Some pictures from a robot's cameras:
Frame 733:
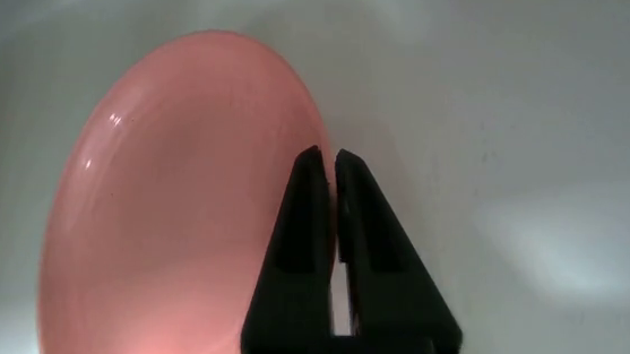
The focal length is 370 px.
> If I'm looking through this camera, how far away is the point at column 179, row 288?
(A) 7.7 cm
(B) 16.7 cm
B
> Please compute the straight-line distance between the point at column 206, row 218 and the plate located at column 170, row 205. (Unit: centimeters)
2.2 cm.
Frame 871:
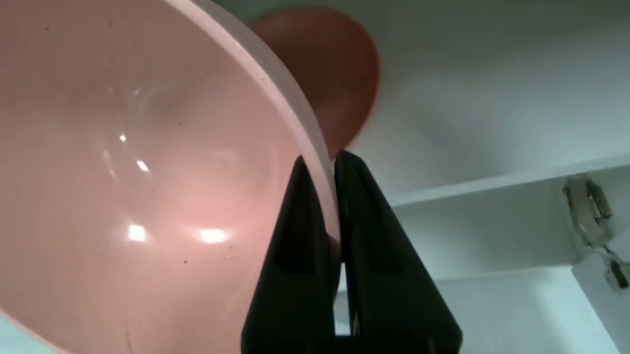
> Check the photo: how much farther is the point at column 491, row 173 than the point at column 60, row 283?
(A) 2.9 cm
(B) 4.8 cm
B
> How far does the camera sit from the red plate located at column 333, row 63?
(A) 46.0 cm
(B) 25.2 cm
B
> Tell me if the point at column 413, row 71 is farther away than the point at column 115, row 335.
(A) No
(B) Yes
B
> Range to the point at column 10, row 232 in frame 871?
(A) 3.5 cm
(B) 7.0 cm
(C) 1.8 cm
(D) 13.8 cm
D
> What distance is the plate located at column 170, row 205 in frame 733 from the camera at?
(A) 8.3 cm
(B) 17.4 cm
B
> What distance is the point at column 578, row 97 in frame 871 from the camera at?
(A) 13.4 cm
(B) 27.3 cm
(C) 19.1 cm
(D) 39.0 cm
C
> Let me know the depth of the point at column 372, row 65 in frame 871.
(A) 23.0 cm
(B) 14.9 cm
A
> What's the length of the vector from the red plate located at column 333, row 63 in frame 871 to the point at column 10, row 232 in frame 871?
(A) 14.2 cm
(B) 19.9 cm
B
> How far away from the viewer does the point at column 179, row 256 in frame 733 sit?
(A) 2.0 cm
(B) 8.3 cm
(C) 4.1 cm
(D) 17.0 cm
D
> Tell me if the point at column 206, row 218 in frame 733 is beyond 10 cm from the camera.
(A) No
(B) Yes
B
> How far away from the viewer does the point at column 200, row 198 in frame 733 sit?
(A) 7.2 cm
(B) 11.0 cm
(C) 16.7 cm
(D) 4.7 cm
C
